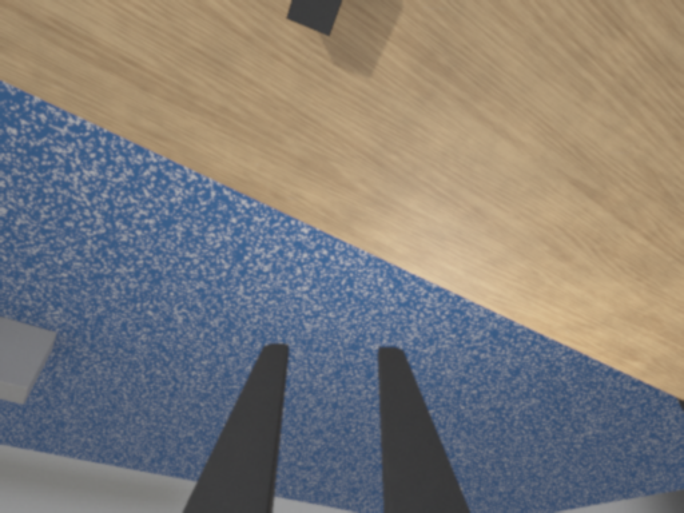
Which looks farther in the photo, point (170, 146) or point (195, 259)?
point (195, 259)

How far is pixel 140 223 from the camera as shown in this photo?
154.2 centimetres

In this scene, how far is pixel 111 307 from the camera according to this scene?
1.959 meters

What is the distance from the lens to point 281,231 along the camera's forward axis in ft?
5.059

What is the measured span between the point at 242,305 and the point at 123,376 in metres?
1.092

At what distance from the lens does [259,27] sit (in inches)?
15.37

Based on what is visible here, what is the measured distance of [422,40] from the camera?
0.393 meters

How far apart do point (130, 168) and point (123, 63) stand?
1039 mm

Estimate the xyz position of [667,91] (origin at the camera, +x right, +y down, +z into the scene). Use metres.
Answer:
(0.306, -0.155, 0.419)

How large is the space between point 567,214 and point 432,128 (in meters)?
0.214

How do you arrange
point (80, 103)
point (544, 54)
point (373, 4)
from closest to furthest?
point (373, 4)
point (544, 54)
point (80, 103)

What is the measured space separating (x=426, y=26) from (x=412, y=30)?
1.3cm

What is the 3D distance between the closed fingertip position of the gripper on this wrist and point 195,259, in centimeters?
163.9

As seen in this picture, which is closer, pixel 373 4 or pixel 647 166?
pixel 373 4

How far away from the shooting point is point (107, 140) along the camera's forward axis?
1284 millimetres

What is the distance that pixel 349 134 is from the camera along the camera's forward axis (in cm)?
46.9

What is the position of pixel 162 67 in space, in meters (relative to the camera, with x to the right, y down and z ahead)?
(-0.170, -0.179, 0.422)

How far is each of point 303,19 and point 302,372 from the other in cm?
218.4

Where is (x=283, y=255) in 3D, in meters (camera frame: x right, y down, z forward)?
(-0.214, -0.002, 1.639)

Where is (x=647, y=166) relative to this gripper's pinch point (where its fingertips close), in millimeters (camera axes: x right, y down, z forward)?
(334, -126, 349)

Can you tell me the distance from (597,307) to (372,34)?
545 millimetres

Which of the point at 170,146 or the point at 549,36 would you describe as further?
the point at 170,146

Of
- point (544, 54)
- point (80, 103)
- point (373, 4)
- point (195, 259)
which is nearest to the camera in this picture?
point (373, 4)

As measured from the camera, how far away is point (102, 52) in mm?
414

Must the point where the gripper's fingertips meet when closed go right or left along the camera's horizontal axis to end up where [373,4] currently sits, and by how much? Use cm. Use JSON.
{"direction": "right", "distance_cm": 2.9}

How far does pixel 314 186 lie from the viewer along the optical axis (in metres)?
0.525
